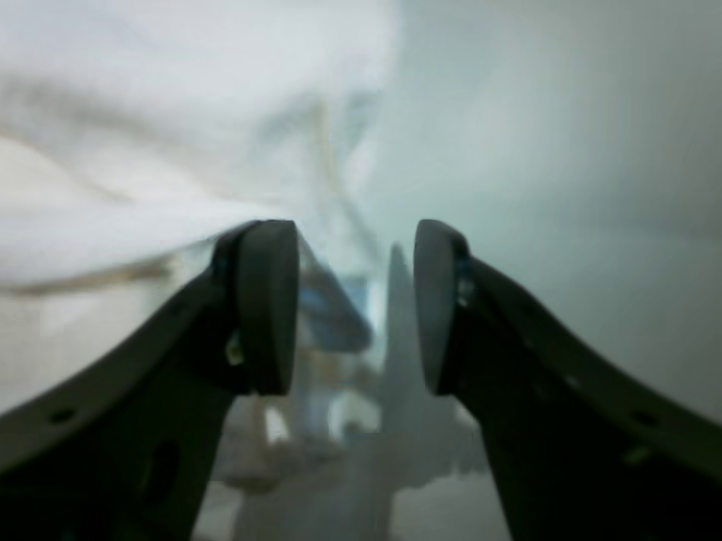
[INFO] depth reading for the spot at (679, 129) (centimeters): 17.5
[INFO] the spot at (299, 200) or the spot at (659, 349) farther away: spot at (659, 349)
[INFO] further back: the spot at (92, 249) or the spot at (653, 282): spot at (653, 282)
